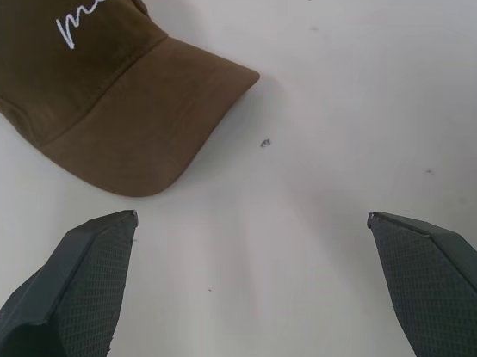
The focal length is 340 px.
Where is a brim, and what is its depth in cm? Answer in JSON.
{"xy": [142, 134], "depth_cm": 22.4}
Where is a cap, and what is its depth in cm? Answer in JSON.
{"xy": [120, 101], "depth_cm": 23.1}
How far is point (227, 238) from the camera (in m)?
0.192
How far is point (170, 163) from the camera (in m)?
0.217
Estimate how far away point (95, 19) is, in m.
0.222
